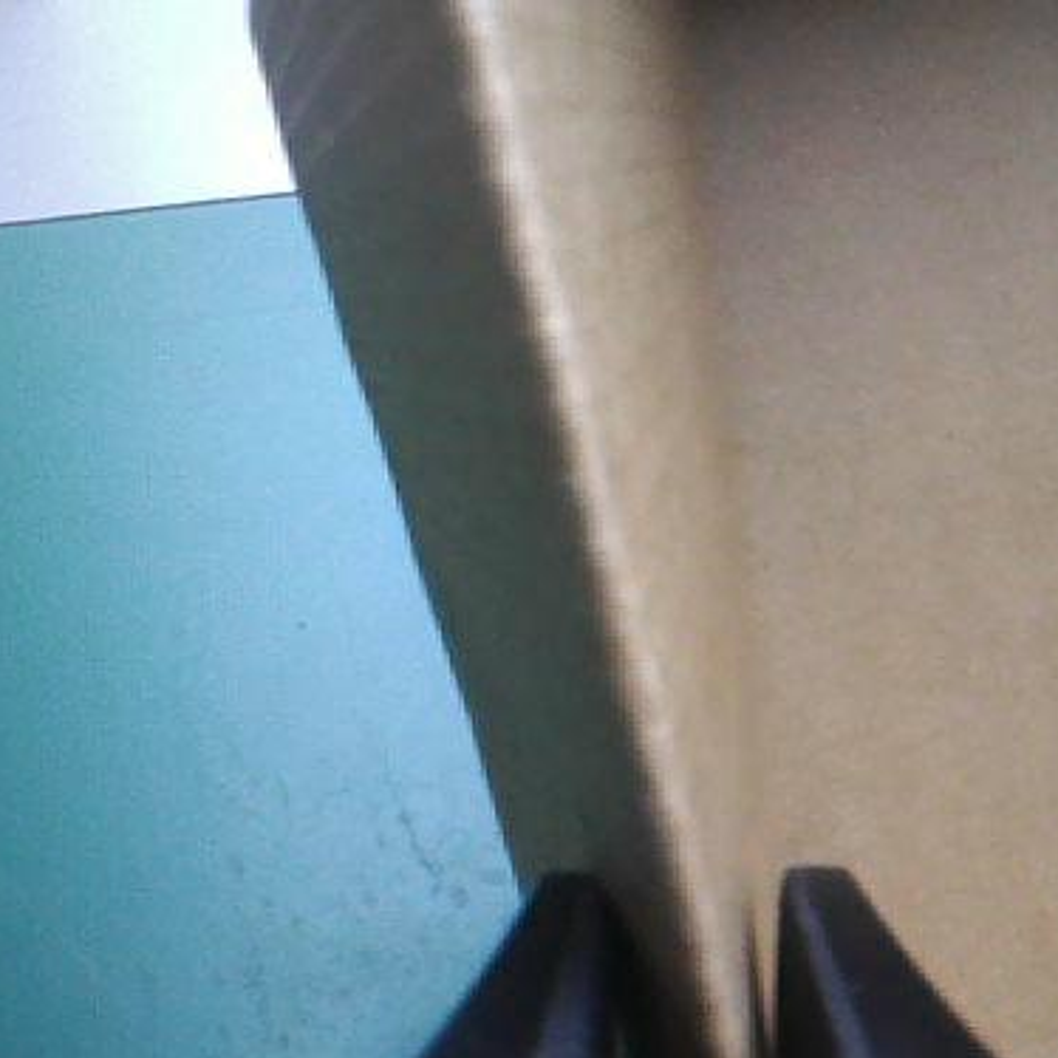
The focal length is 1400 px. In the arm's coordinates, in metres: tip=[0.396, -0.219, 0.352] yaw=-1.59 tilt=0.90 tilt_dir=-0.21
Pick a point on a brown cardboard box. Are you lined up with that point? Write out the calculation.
Brown cardboard box: pixel (1000, 454)
Going straight down, the gripper lands at: (703, 976)
Gap right in the picture ≈ 0.050 m
Gap up in the picture ≈ 0.080 m
Picture right, in the arm's axes = (cos(yaw), sin(yaw)) = (cos(-1.59), sin(-1.59)) = (-0.019, -1.000)
Picture up, in the arm's axes = (-sin(yaw), cos(yaw)) = (1.000, -0.019)
Move = gap right × picture right + gap up × picture up = 0.050 × (-0.019, -1.000) + 0.080 × (1.000, -0.019) = (0.079, -0.052) m
Goal = tip + move = (0.396, -0.219) + (0.079, -0.052) = (0.475, -0.271) m
Length of the move = √(0.079² + (-0.052)²) = 0.095 m
Lined up (within 0.02 m)? 0.095 ≥ 0.02, so no
